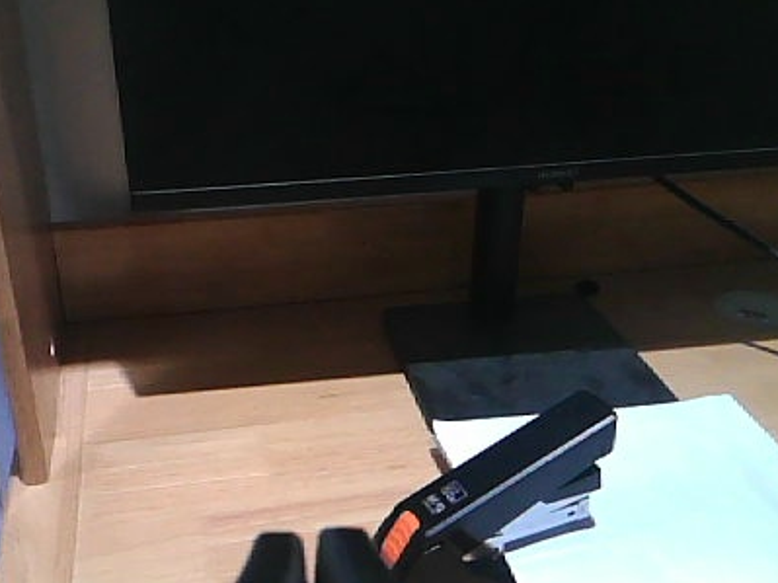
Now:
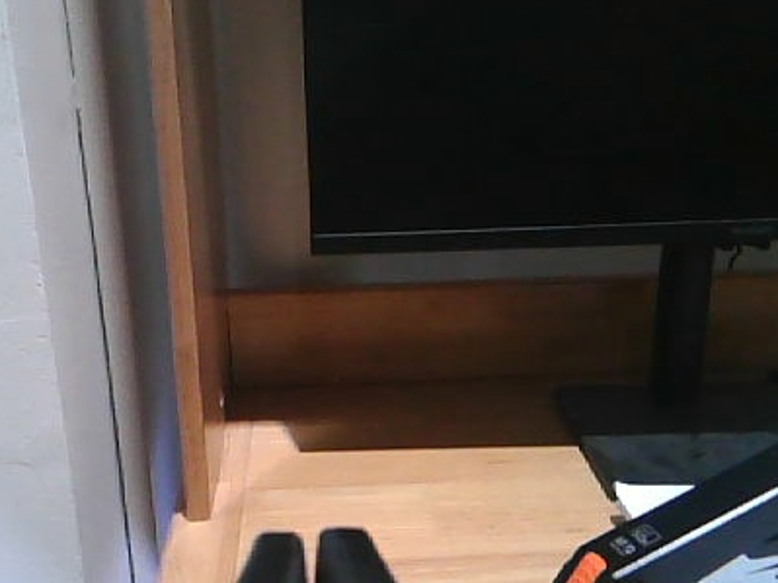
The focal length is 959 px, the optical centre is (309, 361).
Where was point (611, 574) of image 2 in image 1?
[423, 532]
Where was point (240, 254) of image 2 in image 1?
[62, 185]
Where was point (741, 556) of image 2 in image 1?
[538, 503]
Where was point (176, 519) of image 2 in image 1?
[13, 483]
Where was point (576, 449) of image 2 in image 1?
[401, 377]
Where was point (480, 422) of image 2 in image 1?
[313, 351]
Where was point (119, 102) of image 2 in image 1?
out of view
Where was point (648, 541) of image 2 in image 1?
[456, 498]
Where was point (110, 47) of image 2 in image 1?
out of view
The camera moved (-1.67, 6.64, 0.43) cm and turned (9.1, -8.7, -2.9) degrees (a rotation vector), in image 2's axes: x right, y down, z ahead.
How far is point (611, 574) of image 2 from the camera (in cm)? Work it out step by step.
Same point in image 1: (423, 532)
Lens distortion: small
Corrected for the turn = (423, 532) rotated by (-9.1, 8.7, 2.9) degrees = (570, 713)
Parallax in y = 713 − 574 = 139 px
Pixels from centre = 713 − 361 = 352 px
Depth = (focal length × move down − pixels from centre × move ahead) / parallax = (959 × 6.64 − 352 × 0.43) / 139 = (6367.76 − 151.36) / 139 = 6216.4 / 139 = 44.7 cm
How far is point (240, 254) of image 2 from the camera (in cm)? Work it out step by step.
Same point in image 1: (62, 185)
Lens distortion: small
Corrected for the turn = (62, 185) rotated by (-9.1, 8.7, 2.9) degrees = (221, 334)
Parallax in y = 334 − 254 = 80 px
Pixels from centre = 334 − 361 = -27 px
Depth = (focal length × move down − pixels from centre × move ahead) / parallax = (959 × 6.64 − (-27) × 0.43) / 80 = (6367.76 − (-11.61)) / 80 = 6379.37 / 80 = 79.7 cm
